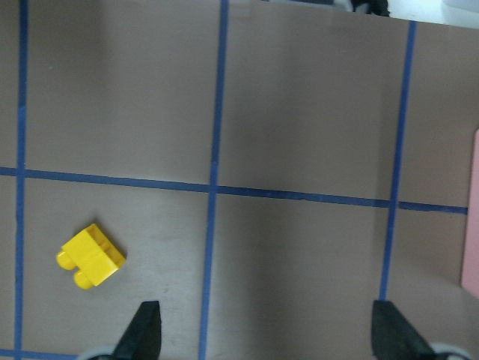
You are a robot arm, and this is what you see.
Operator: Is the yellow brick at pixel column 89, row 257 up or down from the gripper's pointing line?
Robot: It's down.
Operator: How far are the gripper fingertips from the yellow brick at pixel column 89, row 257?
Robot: It measures 32.3 centimetres.
